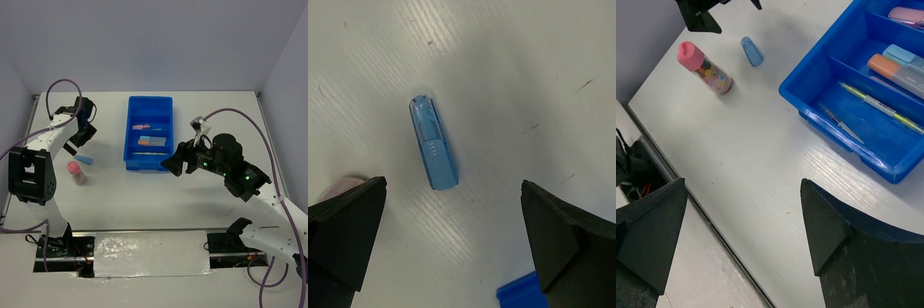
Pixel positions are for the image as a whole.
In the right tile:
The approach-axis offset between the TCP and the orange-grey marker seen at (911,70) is 0.229m.
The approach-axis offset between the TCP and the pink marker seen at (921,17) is 0.302m.
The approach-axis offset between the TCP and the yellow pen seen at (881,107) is 0.198m.
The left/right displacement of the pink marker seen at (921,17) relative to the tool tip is 0.248m to the right.
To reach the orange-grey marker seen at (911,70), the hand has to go right.
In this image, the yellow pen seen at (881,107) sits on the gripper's right.
